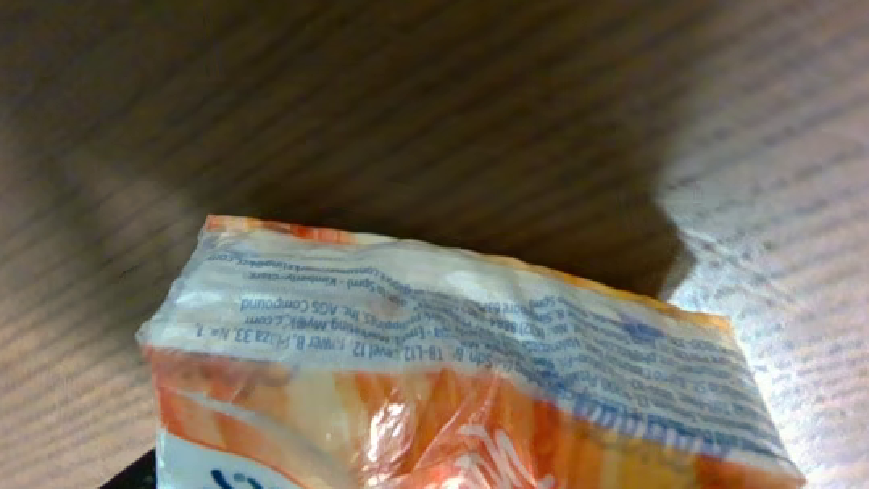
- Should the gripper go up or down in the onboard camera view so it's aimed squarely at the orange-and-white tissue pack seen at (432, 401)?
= up
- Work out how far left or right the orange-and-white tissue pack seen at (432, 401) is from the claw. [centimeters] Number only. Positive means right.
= 0.4
